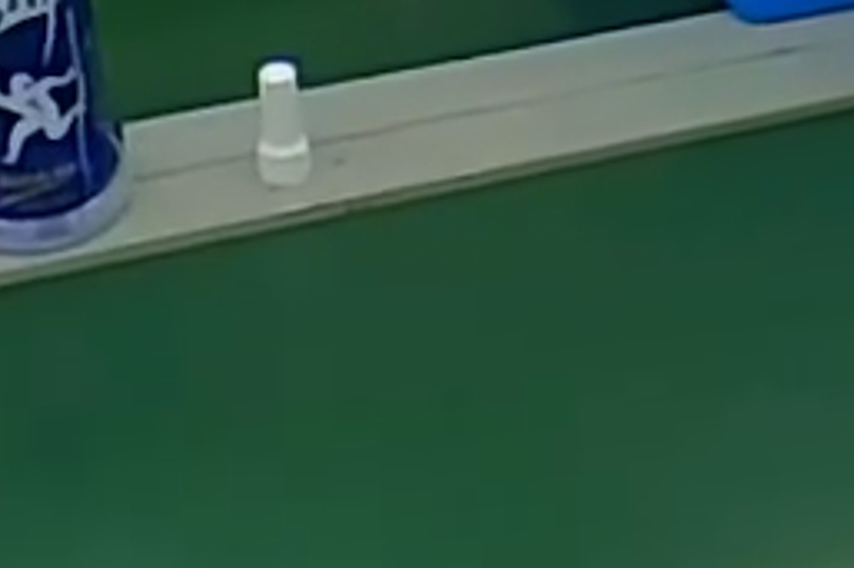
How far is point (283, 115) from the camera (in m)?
0.741
